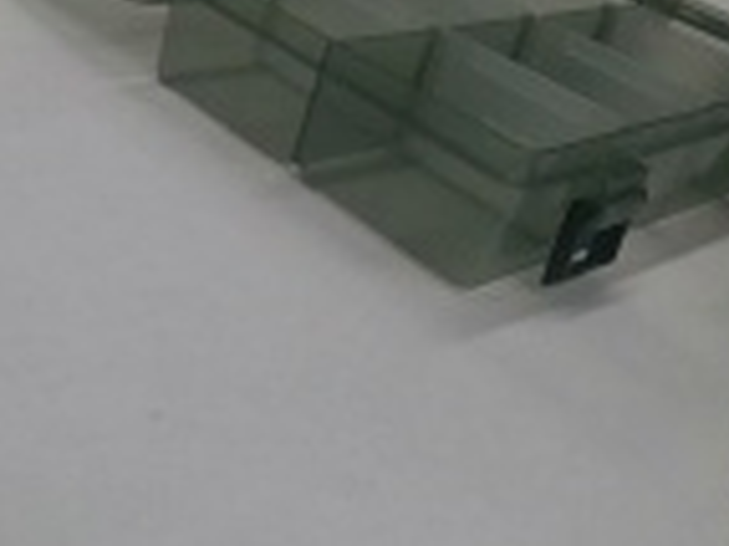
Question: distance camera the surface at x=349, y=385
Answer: 24.4 cm

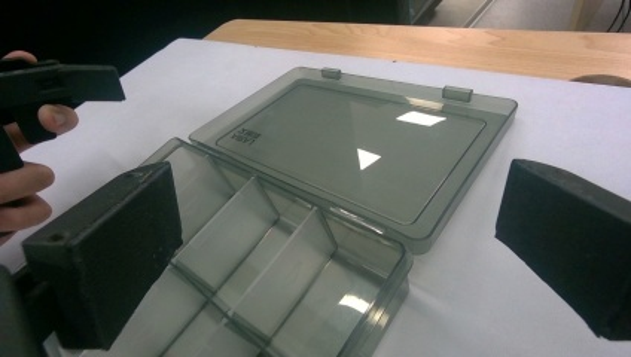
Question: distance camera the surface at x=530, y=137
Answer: 20.1 cm

